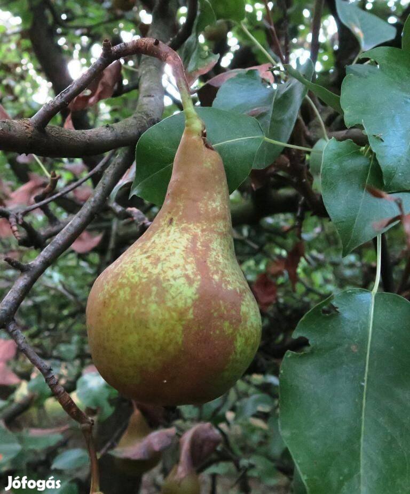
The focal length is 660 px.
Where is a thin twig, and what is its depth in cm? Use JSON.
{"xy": [104, 63], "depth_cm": 27.4}
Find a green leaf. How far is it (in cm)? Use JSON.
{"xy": [219, 134], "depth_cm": 30.7}
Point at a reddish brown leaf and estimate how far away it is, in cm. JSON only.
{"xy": [147, 445], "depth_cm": 44.8}
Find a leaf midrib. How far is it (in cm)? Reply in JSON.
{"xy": [365, 386], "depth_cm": 27.2}
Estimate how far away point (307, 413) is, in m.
0.267
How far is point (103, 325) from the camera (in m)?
0.261
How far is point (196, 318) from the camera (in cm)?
25.3
